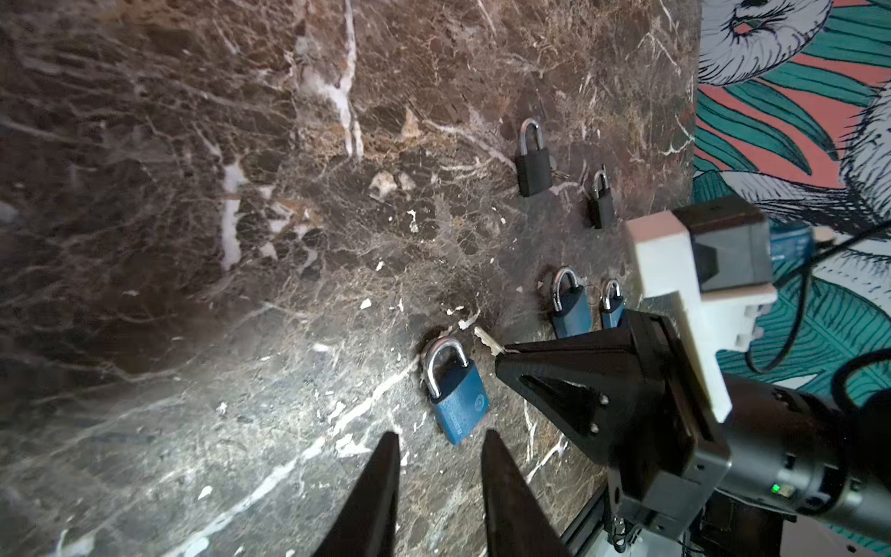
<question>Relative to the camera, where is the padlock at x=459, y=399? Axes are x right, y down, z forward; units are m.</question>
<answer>[0.015, 0.076, 0.194]</answer>
